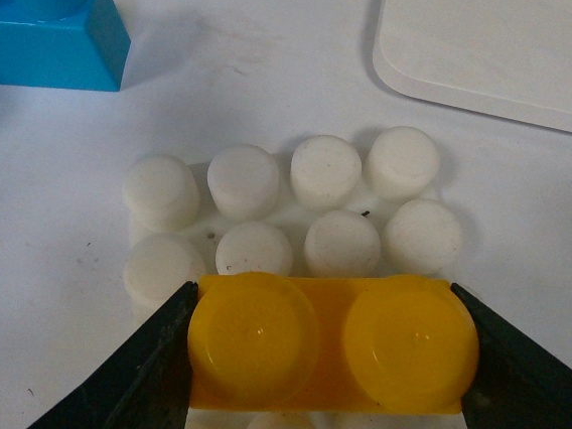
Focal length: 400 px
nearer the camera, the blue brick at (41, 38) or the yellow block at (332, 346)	yellow block
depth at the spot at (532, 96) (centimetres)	18.3
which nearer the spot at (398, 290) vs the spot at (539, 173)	spot at (398, 290)
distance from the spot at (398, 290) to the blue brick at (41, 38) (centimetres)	16.4
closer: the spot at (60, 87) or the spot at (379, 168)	spot at (379, 168)
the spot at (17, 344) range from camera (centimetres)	14.4
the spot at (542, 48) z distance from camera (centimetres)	19.4
